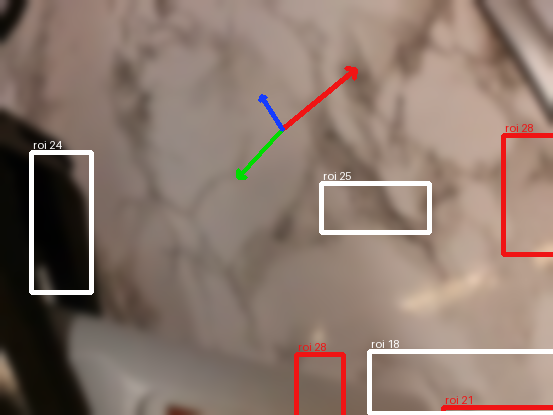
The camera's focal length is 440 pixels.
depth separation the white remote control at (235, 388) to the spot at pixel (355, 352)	9.0 cm
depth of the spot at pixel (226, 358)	9.9 cm
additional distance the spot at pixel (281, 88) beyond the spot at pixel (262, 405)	13.1 cm
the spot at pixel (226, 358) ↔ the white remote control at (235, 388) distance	0.9 cm
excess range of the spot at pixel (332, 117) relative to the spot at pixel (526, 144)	4.7 cm
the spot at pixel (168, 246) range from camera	24.7 cm
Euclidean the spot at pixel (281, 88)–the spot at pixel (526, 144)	12.1 cm
